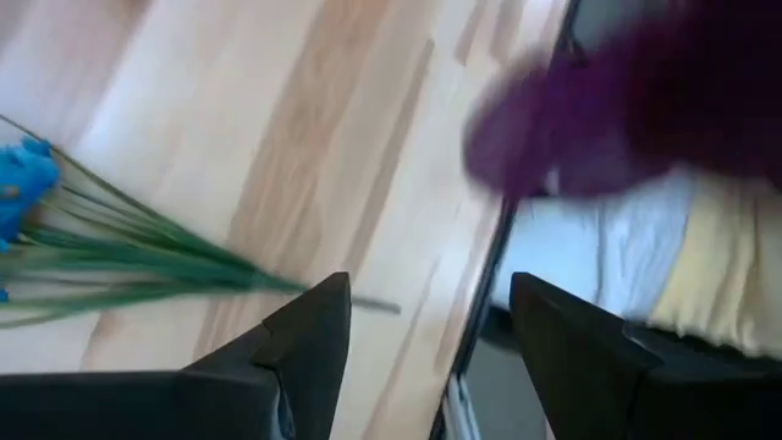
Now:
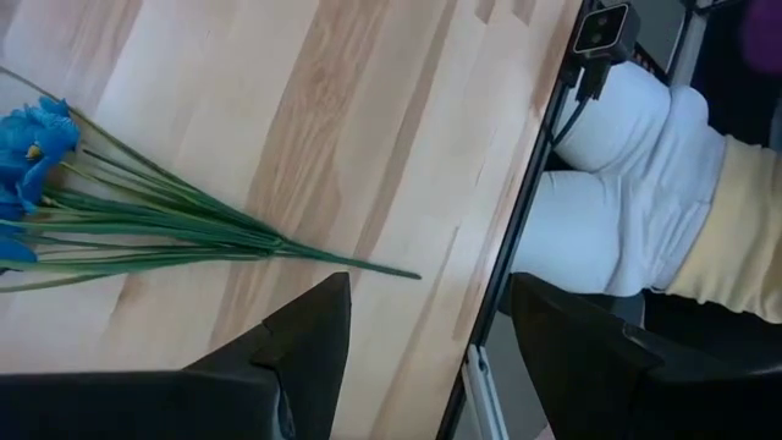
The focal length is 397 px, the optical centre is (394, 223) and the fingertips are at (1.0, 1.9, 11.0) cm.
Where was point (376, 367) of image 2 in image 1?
[356, 401]
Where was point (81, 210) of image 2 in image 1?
[56, 247]
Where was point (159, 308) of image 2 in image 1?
[133, 346]
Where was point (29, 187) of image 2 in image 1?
[6, 226]
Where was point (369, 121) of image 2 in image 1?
[350, 158]
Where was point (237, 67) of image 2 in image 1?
[221, 107]
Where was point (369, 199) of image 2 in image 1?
[349, 235]
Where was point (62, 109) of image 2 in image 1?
[44, 149]
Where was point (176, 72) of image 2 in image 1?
[160, 112]
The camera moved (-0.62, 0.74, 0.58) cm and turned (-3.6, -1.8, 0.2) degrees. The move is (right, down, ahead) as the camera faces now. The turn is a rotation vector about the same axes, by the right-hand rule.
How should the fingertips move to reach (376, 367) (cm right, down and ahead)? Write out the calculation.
Same point in image 1: (356, 401)
Lens distortion: small
Corrected for the turn = (356, 401) rotated by (3.6, 1.8, -0.2) degrees = (370, 372)
Disparity in x = 370 − 376 = -6 px, too small to triangulate
Estimated depth ≈ 32.5 cm
Right of the camera = (x − centre x) × depth ÷ focal length = (376 − 394) × 32.5 ÷ 397 = -1.5 cm
Down from the camera = (y − centre y) × depth ÷ focal length = (367 − 223) × 32.5 ÷ 397 = 11.8 cm
From the fingertips = (right, down, depth) − fingertips = (-1.5, 11.8, 32.5) − (1.0, 1.9, 11.0) = (-2.5, 9.9, 21.5) cm
Is that point where the fingertips would close? no
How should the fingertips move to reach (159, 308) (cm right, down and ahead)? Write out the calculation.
Same point in image 1: (133, 346)
Lens distortion: small
Corrected for the turn = (133, 346) rotated by (3.6, 1.8, -0.2) degrees = (155, 318)
Disparity in y = 318 − 308 = 10 px
Pixels from centre = 318 − 223 = 95 px
Depth = (focal length × move down − pixels from centre × move ahead) ÷ disparity = (397 × 0.74 − 95 × 0.58) ÷ 10 = (293.78 − 55.1) ÷ 10 = 238.68 ÷ 10 = 23.9 cm
Right of the camera ≈ -14.3 cm
Down from the camera ≈ 5.2 cm
From the fingertips = (right, down, depth) − fingertips = (-14.3, 5.2, 23.9) − (1.0, 1.9, 11.0) = (-15.3, 3.3, 12.9) cm
Is that point where the fingertips would close? no
